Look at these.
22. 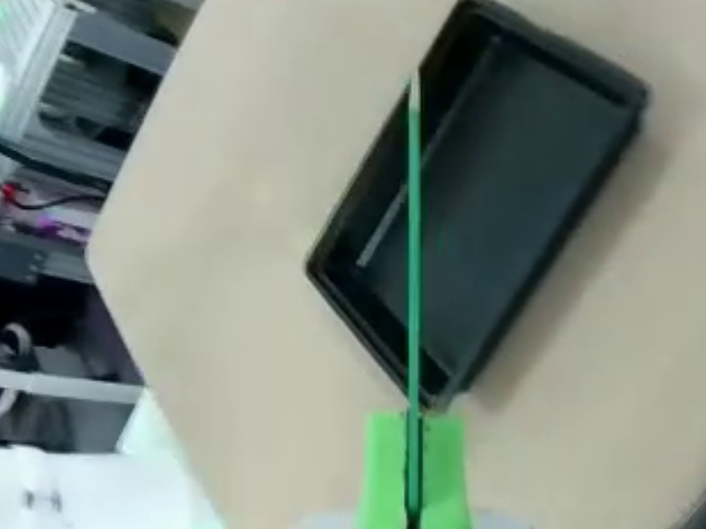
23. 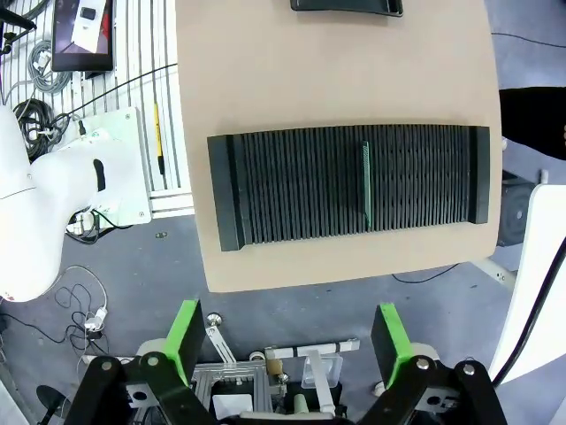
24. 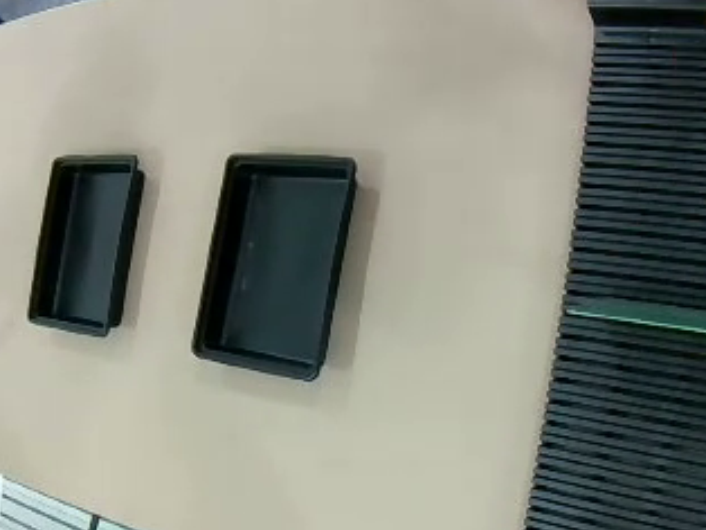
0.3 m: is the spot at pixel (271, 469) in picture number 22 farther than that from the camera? yes
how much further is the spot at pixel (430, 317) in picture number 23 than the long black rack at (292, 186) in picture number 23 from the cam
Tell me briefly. 1.199 m more distance.
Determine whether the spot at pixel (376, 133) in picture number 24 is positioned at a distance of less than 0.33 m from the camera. no
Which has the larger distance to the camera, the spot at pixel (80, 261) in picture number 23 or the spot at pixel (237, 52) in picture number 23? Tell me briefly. That would be the spot at pixel (80, 261) in picture number 23.
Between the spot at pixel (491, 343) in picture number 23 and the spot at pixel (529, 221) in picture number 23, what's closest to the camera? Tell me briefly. the spot at pixel (529, 221) in picture number 23
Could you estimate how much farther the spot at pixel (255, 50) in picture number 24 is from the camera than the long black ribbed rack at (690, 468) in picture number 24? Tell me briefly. by 0.281 m
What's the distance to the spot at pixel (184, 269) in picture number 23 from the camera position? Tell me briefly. About 1.500 m from the camera.
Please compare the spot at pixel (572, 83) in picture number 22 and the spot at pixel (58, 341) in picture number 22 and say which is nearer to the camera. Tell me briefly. The spot at pixel (572, 83) in picture number 22 is closer.
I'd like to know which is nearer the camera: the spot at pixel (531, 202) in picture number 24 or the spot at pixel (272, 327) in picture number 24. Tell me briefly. The spot at pixel (531, 202) in picture number 24 is nearer.
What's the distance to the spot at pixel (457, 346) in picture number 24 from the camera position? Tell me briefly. Its depth is about 0.625 m.
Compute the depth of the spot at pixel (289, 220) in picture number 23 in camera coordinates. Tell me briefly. About 0.508 m from the camera.
